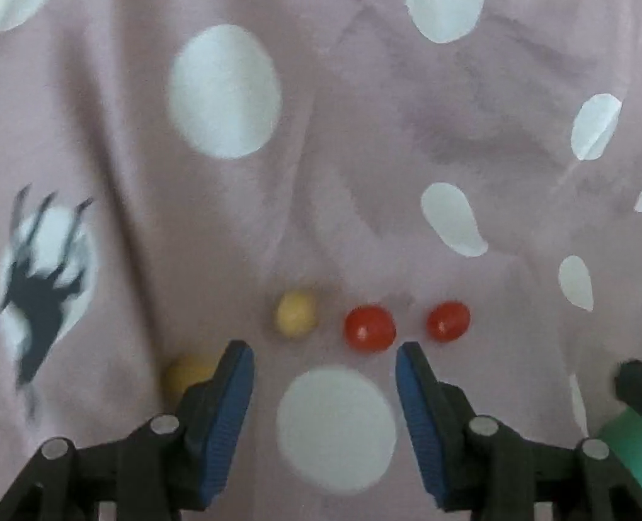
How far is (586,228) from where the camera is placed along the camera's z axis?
36.2 centimetres

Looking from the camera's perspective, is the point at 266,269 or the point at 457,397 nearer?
the point at 457,397

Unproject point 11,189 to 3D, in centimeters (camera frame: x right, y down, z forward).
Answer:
(-15.1, -3.4, 14.1)

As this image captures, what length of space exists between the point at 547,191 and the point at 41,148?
15.33 inches

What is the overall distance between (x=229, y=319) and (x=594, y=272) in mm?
414

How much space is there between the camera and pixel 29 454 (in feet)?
0.398

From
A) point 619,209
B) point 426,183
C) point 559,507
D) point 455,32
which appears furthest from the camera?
point 619,209

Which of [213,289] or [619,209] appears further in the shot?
[619,209]

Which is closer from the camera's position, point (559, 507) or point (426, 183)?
point (559, 507)

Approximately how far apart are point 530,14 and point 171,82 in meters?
0.241

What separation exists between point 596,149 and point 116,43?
0.389 m

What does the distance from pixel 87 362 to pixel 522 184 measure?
13.58 inches

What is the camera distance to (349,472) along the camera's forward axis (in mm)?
177

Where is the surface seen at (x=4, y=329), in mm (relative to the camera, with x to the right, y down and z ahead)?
(-148, 33, 134)

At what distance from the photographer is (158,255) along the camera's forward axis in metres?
0.164

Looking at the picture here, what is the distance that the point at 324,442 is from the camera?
0.183 m

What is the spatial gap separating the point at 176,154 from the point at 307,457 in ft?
0.533

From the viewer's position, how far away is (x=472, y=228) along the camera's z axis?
0.982 feet

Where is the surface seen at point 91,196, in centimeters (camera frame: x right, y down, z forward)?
(-9.7, -2.7, 14.2)

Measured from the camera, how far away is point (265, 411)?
183 mm

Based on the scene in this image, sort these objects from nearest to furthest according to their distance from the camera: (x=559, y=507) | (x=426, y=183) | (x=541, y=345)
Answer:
(x=559, y=507) → (x=541, y=345) → (x=426, y=183)

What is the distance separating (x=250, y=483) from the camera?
0.157 meters

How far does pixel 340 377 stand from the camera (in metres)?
0.209
